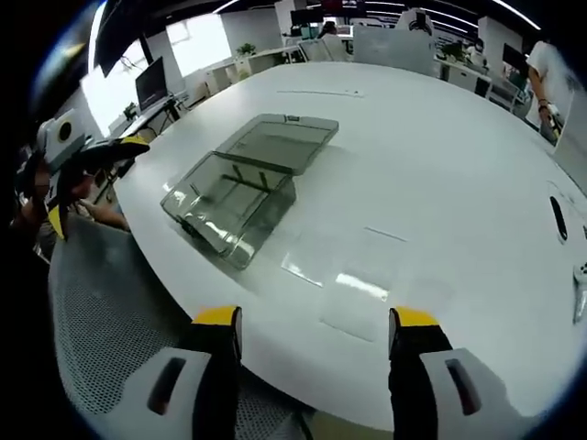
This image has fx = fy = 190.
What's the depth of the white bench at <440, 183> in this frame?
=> 22.5 cm
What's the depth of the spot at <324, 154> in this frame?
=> 28.8 cm
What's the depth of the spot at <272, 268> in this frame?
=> 19.3 cm
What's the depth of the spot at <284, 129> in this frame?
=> 29.2 cm
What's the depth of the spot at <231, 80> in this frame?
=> 325.9 cm
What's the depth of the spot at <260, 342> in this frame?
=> 15.1 cm
